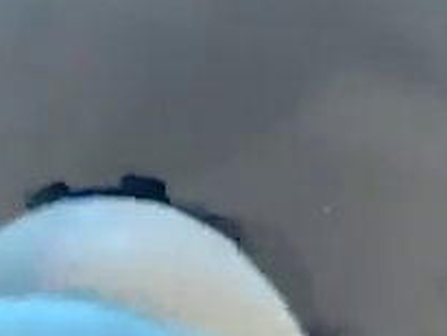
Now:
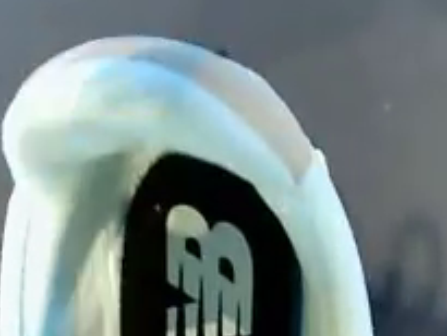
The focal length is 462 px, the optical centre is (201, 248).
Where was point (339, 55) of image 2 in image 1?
[267, 147]
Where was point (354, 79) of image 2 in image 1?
[286, 174]
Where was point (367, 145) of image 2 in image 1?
[304, 251]
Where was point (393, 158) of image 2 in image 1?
[334, 262]
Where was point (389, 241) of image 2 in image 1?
out of view
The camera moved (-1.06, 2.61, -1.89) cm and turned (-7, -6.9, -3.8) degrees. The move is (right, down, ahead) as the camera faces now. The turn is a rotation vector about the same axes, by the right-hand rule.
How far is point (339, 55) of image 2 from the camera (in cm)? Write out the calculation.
Match in image 1: (267, 147)
Lens distortion: too large to triangulate
Depth by eye ≈ 17.7 cm
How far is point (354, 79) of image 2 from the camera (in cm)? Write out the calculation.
Match in image 1: (286, 174)
Lens distortion: too large to triangulate
Depth by eye ≈ 17.6 cm
